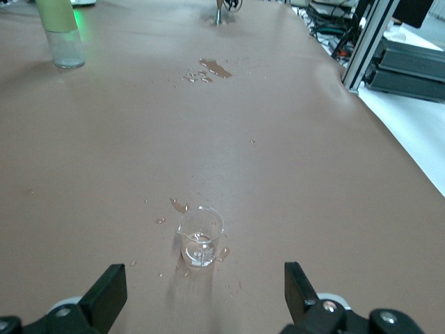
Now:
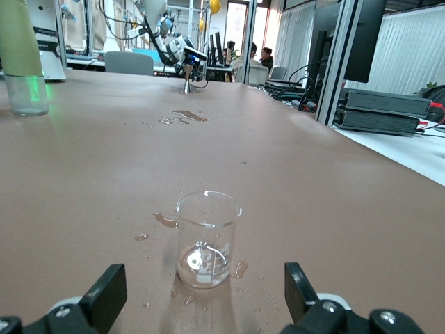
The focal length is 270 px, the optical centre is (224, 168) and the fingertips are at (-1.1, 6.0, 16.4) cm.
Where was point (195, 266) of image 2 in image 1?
[190, 257]
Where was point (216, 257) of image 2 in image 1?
[205, 249]
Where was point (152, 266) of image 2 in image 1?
[165, 246]
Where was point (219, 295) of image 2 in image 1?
[205, 273]
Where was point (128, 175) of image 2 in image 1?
[152, 153]
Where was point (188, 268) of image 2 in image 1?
[187, 255]
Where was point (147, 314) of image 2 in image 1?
[160, 280]
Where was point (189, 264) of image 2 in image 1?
[187, 253]
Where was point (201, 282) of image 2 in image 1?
[194, 264]
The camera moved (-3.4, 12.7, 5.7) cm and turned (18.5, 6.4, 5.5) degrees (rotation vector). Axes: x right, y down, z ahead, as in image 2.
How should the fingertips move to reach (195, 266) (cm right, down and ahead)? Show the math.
Same point in image 1: (190, 257)
Lens distortion: small
With the camera's turn undone = (190, 257) rotated by (-18.5, -6.4, -5.5) degrees = (164, 378)
Shift in y = 378 − 266 = 112 px
Pixels from centre = 378 − 168 = 210 px
Depth = (focal length × move down − pixels from centre × move ahead) ÷ shift = (270 × 12.7 − 210 × 5.7) ÷ 112 = (3429 − 1197) ÷ 112 = 2232 ÷ 112 = 19.9 cm
Right of the camera = (x − centre x) × depth ÷ focal length = (195 − 224) × 19.9 ÷ 270 = -2.1 cm
Down from the camera = (y − centre y) × depth ÷ focal length = (266 − 168) × 19.9 ÷ 270 = 7.2 cm
From the fingertips = (right, down, depth) − fingertips = (-2.1, 7.2, 19.9) − (-1.1, 6.0, 16.4) = (-1.0, 1.2, 3.5) cm
Between the fingers? no
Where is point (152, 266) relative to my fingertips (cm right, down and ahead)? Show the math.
Same point in image 1: (165, 246)
Lens distortion: small
With the camera's turn undone = (165, 246) rotated by (-18.5, -6.4, -5.5) degrees = (133, 368)
Shift in y = 368 − 266 = 102 px
Pixels from centre = 368 − 168 = 200 px
Depth = (focal length × move down − pixels from centre × move ahead) ÷ shift = (270 × 12.7 − 200 × 5.7) ÷ 102 = (3429 − 1140) ÷ 102 = 2289 ÷ 102 = 22.4 cm
Right of the camera = (x − centre x) × depth ÷ focal length = (152 − 224) × 22.4 ÷ 270 = -6.0 cm
Down from the camera = (y − centre y) × depth ÷ focal length = (266 − 168) × 22.4 ÷ 270 = 8.1 cm
From the fingertips = (right, down, depth) − fingertips = (-6.0, 8.1, 22.4) − (-1.1, 6.0, 16.4) = (-4.9, 2.1, 6.0) cm
Between the fingers? no
